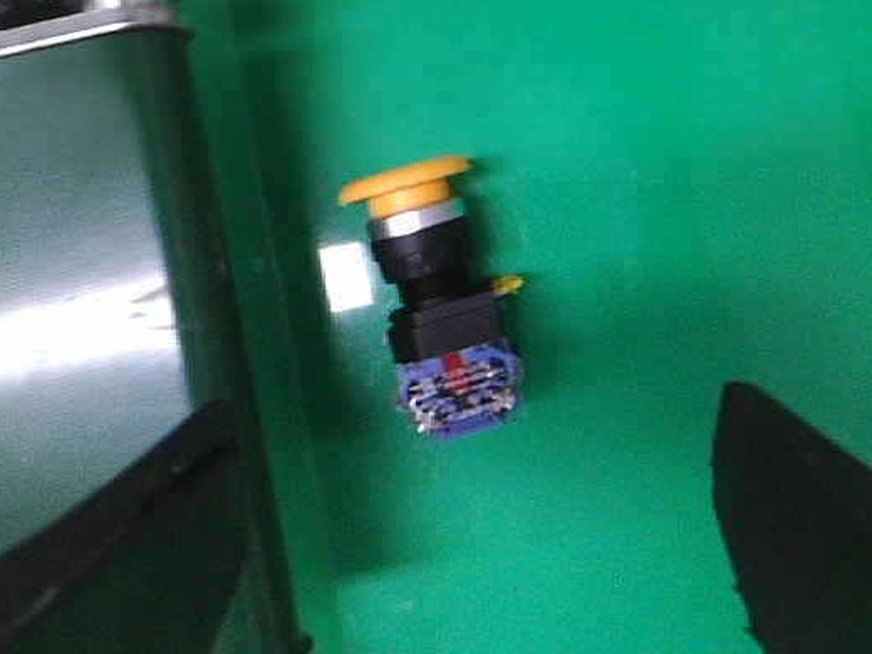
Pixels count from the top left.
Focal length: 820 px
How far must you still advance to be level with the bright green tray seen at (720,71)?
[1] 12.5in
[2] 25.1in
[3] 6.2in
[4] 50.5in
[3]
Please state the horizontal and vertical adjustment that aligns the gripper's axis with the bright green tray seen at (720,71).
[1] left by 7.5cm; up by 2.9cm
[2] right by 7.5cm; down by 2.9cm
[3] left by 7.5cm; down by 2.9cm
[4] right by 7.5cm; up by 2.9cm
[4]
